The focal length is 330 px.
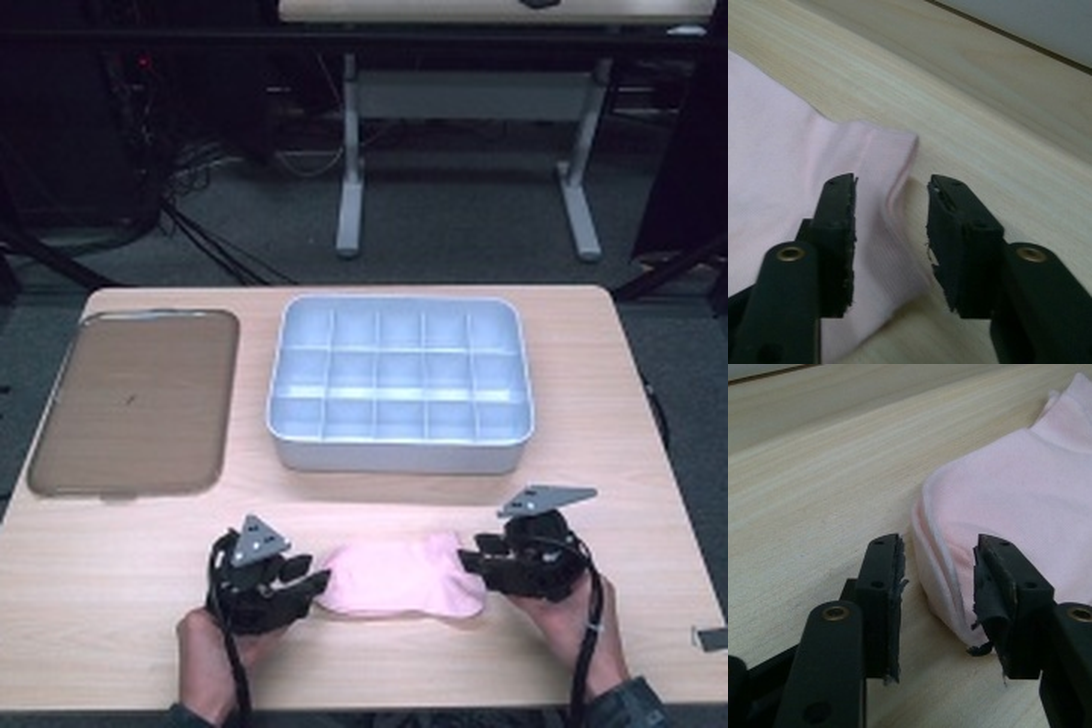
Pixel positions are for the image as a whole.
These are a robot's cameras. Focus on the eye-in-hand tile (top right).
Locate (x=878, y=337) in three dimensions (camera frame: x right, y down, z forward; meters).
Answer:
(-0.011, 0.055, 0.117)

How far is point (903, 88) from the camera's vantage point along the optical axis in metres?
0.164

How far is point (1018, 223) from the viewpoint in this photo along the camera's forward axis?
13.4 centimetres

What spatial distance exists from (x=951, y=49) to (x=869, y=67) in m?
0.043

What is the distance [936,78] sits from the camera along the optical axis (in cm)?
16.6

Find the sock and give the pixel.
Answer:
[740, 175]

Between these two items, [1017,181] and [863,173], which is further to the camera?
[1017,181]

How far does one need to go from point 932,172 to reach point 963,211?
0.064 metres

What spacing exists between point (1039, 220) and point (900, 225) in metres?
0.056

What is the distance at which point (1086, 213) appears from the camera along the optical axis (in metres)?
0.135

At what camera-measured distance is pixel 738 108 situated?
15.5 cm

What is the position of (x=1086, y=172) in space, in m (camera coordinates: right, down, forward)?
(0.070, -0.004, 0.142)

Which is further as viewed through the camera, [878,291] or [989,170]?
[989,170]

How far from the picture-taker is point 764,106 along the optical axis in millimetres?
154

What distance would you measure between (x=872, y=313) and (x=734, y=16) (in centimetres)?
20.1

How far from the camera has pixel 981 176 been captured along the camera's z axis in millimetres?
143

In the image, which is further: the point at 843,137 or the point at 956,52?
the point at 956,52

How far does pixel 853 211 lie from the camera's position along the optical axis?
0.269 ft
